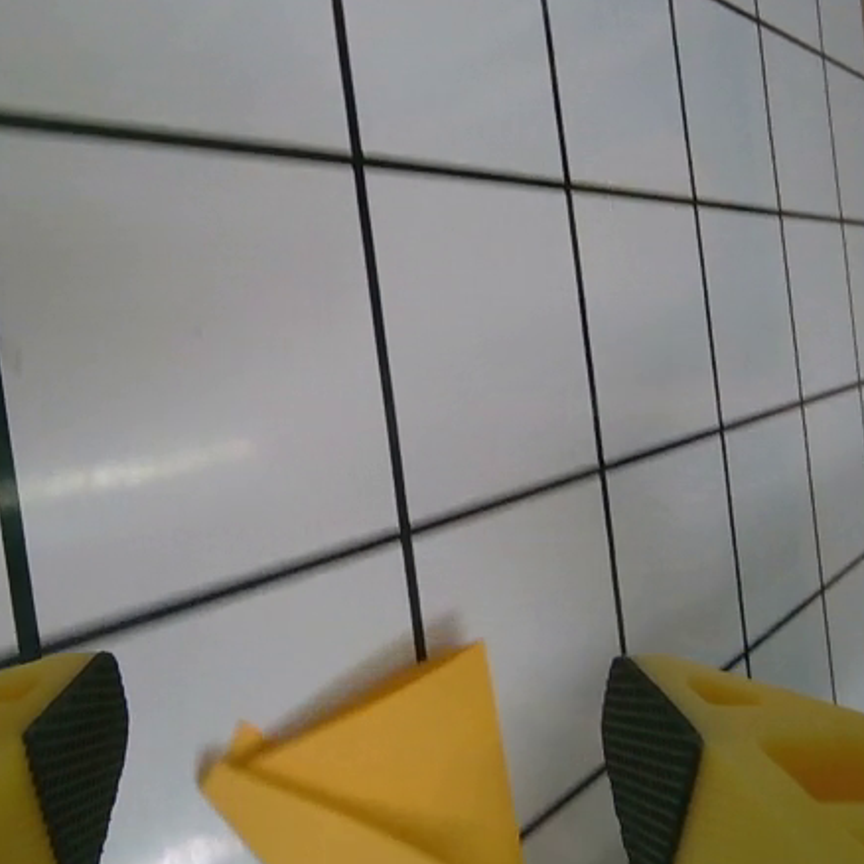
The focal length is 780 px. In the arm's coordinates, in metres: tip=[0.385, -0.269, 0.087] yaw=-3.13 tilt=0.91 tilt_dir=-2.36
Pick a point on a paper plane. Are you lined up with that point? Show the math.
Paper plane: pixel (407, 776)
Where the gripper would land if it went straight down: (88, 617)
Gap right in the picture: about 0.082 m
Gap up in the picture: about -0.046 m
Picture right, in the arm's axes = (cos(yaw), sin(yaw)) = (cos(-3.13), sin(-3.13)) = (-1.000, -0.012)
Picture up, in the arm's axes = (-sin(yaw), cos(yaw)) = (0.012, -1.000)
Move = gap right * picture right + gap up * picture up = 0.082 * (-1.000, -0.012) + (-0.046) * (0.012, -1.000) = (-0.083, 0.045) m
New position = tip + move = (0.385, -0.269) + (-0.083, 0.045) = (0.302, -0.224) m
Length of the move = sqrt((-0.083)^2 + 0.045^2) = 0.094 m
Lined up (within 0.02 m)? 0.094 >= 0.02, so no
